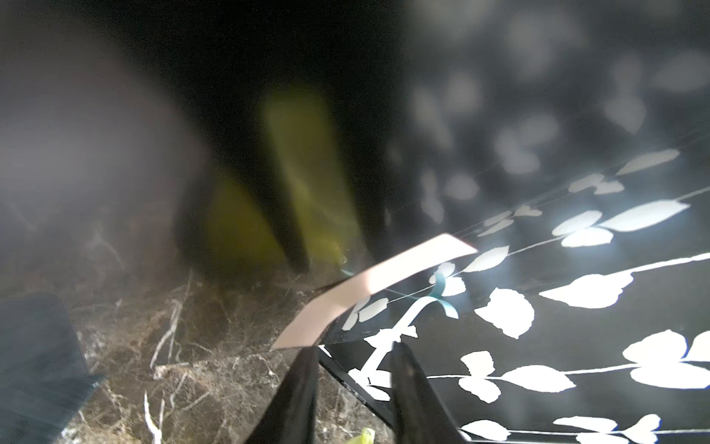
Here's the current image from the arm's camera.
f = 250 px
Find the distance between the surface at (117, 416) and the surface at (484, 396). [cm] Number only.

61.1

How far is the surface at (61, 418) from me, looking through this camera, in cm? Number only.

24.7

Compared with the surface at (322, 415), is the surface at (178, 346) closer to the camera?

Yes

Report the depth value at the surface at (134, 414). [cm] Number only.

29.4

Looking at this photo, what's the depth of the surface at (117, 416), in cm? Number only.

28.4

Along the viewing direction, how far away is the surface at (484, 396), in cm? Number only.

51.8

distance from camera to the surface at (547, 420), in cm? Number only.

50.5

